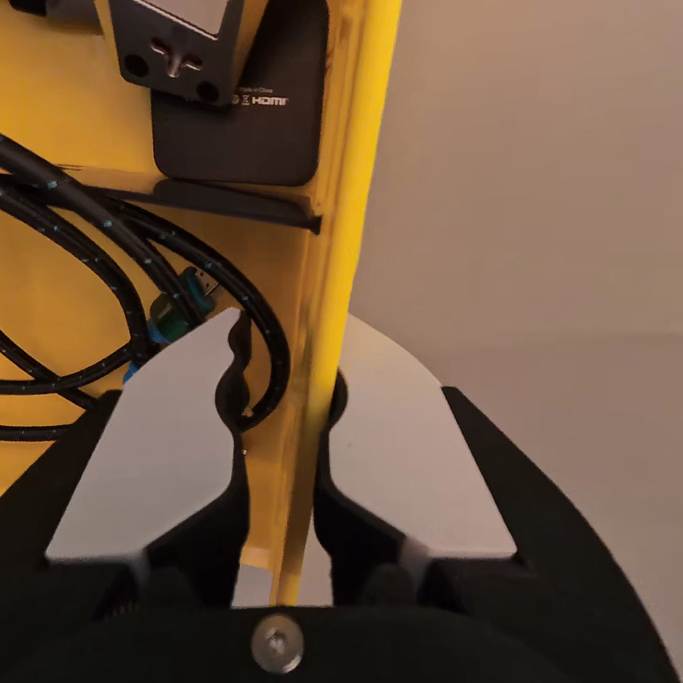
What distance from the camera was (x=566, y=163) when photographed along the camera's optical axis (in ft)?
0.574

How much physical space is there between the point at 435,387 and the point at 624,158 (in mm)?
135

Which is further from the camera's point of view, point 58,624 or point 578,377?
point 578,377

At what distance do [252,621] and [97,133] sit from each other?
0.591 feet

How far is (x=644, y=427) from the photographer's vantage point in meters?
0.217

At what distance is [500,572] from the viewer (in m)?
0.065

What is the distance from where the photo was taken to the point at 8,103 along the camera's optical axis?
0.155 m

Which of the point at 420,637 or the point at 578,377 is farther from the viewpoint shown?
the point at 578,377

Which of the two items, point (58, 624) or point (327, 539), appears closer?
point (58, 624)

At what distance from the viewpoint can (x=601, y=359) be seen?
0.671 feet

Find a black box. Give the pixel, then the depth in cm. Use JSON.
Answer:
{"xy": [259, 137], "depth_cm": 15.2}

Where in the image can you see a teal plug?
(169, 318)

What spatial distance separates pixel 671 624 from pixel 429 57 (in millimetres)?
306

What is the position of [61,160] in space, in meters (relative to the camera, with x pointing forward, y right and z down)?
(0.163, -0.114, -0.073)

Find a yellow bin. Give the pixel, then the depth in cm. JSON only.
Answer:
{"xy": [378, 97], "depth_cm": 7.8}

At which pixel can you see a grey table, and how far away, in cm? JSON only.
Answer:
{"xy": [610, 153], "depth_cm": 17.4}

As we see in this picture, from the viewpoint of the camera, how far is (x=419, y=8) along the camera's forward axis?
155 millimetres

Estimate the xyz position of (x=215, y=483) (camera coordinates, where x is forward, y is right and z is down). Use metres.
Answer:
(0.072, -0.022, 0.024)

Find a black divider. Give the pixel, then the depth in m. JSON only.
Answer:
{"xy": [237, 205], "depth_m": 0.119}

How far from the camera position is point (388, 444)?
0.083 m

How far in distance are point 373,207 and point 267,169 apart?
0.152 ft

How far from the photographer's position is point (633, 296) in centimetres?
19.4
